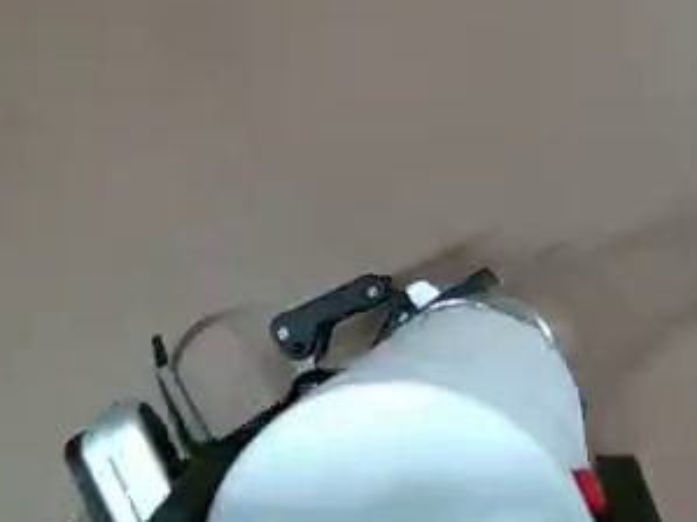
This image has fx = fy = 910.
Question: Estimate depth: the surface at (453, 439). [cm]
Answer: It's 12.2 cm away.

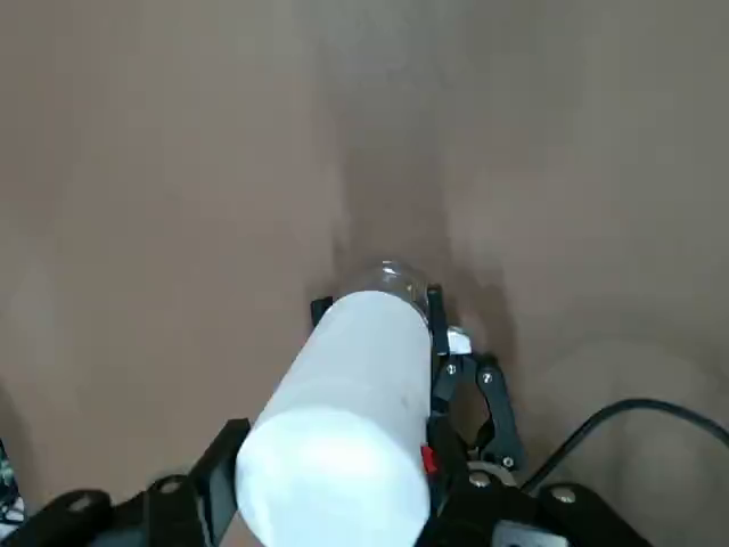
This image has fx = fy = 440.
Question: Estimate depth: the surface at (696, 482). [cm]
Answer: It's 28.2 cm away.

